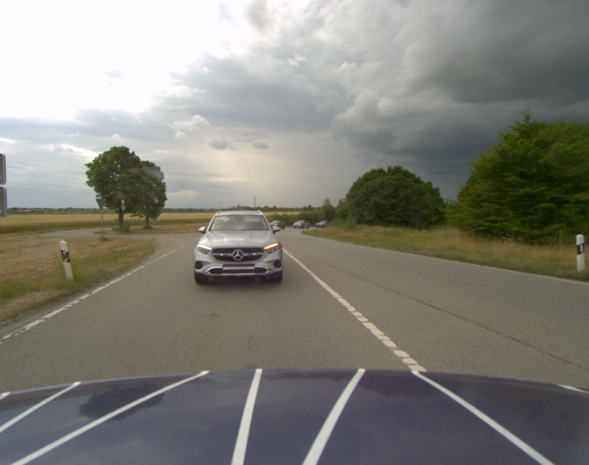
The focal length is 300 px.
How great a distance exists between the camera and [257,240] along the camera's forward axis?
684cm

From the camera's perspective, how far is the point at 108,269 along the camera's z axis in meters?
8.51

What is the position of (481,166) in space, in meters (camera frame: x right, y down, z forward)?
(9.76, -3.56, 17.35)

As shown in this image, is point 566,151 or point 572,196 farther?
point 572,196

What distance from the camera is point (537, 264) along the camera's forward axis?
10742 millimetres

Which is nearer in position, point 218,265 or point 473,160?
point 218,265

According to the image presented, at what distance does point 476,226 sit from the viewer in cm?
1724

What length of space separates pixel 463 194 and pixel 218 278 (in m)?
17.4

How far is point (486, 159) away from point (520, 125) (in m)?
2.12

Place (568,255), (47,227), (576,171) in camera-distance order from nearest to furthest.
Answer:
1. (568,255)
2. (576,171)
3. (47,227)

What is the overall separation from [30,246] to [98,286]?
14012mm

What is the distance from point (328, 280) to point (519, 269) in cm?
573

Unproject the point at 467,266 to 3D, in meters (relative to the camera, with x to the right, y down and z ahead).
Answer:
(5.50, 1.09, 10.69)

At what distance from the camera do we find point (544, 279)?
8.74 metres

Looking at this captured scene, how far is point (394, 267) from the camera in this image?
1002 centimetres

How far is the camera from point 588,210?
13.5 metres

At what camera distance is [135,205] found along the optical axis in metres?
29.5

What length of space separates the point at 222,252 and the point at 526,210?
746 inches

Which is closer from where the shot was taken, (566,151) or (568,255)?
(568,255)

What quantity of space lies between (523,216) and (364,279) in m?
15.0

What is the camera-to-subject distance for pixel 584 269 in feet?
27.2

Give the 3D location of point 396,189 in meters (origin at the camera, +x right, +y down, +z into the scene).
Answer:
(10.78, -4.73, 34.31)

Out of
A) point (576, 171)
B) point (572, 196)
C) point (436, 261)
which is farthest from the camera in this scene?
point (572, 196)
